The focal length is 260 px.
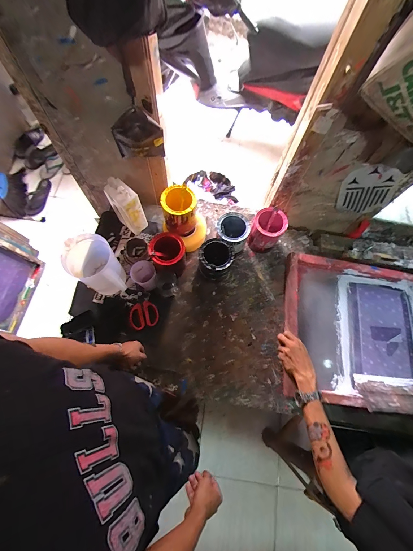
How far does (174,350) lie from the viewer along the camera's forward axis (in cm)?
83.1

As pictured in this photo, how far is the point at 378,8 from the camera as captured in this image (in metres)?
0.432

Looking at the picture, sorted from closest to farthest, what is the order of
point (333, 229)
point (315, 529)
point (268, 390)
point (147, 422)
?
point (147, 422) < point (268, 390) < point (333, 229) < point (315, 529)

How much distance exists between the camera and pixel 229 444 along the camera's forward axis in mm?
1286

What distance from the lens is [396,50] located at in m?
0.395

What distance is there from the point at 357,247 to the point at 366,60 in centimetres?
62.7

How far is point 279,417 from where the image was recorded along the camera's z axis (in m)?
1.285

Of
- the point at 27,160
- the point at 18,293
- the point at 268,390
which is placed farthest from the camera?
the point at 27,160

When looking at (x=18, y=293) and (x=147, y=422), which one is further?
(x=18, y=293)

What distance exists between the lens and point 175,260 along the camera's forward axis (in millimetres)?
776

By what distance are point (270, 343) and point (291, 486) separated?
0.890 meters

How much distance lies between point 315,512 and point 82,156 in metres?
1.810

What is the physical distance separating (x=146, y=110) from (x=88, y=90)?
139mm

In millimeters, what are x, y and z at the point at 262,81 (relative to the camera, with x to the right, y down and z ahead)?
(369, -1264, 1670)

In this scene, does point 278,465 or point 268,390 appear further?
point 278,465

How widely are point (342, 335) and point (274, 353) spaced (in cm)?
24.3

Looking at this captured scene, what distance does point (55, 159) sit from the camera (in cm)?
177.5

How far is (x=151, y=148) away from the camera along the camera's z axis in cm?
74.6

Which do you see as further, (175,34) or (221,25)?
(221,25)

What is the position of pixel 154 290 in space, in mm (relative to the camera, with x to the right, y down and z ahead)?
(-178, 50, 875)

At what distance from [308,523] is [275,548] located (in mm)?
188

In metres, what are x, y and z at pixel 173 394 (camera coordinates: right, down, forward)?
(-0.102, 0.367, 0.787)

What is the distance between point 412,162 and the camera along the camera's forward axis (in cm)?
52.6
